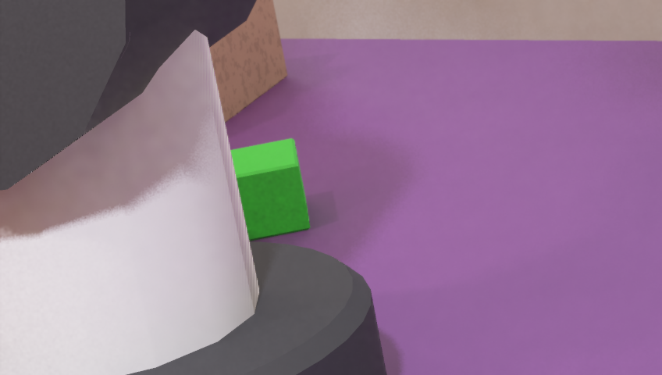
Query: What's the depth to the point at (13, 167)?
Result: It's about 37.9 cm away.
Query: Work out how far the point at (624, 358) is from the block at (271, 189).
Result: 19.2 cm
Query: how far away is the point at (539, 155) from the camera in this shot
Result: Estimated at 66.1 cm.
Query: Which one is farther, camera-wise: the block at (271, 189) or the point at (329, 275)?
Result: The block at (271, 189) is further.
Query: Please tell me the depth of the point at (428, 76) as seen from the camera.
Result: Somewhere near 82.9 cm.
